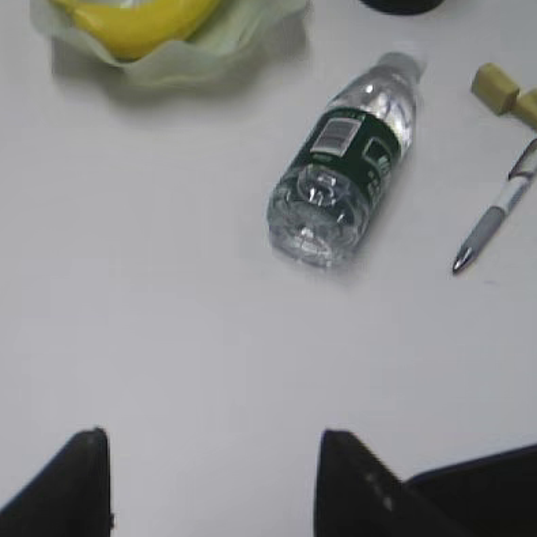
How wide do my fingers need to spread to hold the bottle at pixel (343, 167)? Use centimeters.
5.7 cm
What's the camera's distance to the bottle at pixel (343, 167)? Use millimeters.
379 mm
